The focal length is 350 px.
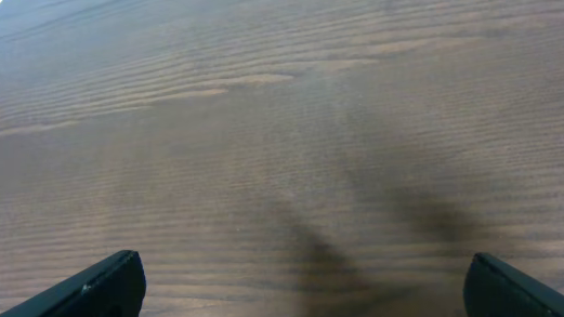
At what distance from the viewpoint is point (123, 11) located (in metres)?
0.467

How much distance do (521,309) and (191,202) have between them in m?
0.220

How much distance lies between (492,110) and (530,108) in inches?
0.94

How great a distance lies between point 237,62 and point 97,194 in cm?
16.7

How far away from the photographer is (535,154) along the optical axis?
0.205 meters

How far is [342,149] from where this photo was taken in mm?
247

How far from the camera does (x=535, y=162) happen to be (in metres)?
0.202

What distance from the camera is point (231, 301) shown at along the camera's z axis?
21.0cm

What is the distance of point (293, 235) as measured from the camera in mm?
222

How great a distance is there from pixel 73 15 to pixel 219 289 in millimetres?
478

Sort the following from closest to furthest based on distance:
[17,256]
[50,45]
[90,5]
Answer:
[17,256], [50,45], [90,5]

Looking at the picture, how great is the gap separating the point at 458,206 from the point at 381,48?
0.154 meters

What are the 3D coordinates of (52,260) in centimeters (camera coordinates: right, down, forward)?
(-16.6, 7.4, 26.5)

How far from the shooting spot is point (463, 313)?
17.2cm

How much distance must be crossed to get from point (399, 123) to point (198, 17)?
10.93 inches

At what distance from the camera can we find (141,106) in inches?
13.34

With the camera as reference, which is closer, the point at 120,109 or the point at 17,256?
the point at 17,256

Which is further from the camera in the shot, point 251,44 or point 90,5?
point 90,5

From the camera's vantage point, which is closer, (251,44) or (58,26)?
(251,44)

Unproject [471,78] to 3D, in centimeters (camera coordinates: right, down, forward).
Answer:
(14.0, -5.9, 25.0)

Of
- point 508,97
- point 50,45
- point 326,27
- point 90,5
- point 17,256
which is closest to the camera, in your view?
point 508,97

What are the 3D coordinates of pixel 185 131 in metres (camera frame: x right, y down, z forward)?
(-0.081, -0.023, 0.302)

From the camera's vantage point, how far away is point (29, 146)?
0.352m
